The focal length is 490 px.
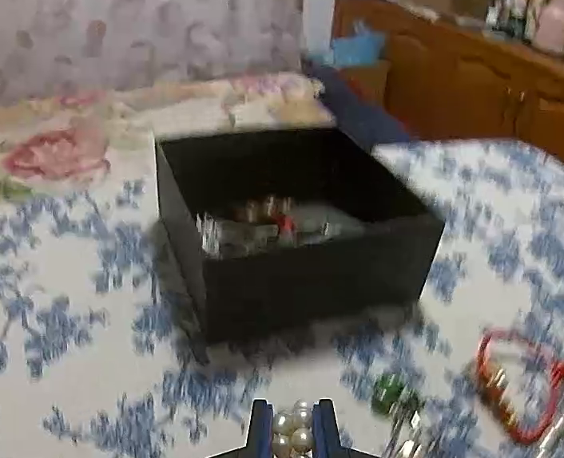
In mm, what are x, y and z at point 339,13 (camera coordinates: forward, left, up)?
(2206, -270, 1051)

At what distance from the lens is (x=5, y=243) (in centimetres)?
29.0

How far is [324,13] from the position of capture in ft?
7.351

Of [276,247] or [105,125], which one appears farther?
[105,125]

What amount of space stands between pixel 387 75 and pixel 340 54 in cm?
22.6

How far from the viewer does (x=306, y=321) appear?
0.248 m

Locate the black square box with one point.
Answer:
(294, 228)

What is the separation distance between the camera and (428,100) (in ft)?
5.929

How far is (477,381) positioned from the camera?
0.226 meters

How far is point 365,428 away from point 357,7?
2216 mm

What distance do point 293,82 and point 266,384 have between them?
1367 mm

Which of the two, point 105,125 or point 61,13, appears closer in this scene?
point 105,125

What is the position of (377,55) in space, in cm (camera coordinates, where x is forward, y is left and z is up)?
(196.6, -39.5, 74.2)

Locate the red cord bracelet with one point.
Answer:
(521, 388)

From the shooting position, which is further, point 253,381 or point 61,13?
point 61,13

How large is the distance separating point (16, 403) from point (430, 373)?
201 mm

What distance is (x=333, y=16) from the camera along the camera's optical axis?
2264mm

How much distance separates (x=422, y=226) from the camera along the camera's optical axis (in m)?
0.238

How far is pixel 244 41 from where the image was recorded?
6.965 ft
